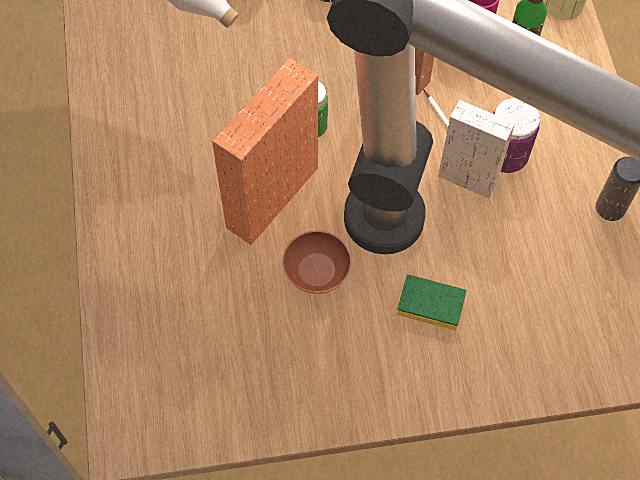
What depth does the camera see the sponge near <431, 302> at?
About 1.74 metres

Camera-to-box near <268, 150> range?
About 1.63 metres

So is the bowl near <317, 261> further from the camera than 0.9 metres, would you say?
Yes

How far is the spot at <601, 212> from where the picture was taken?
About 1.83 metres

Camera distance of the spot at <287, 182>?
About 1.79 metres

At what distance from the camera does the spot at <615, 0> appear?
About 3.15 metres

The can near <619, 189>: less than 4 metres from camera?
Yes

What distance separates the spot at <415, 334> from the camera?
About 1.74 metres

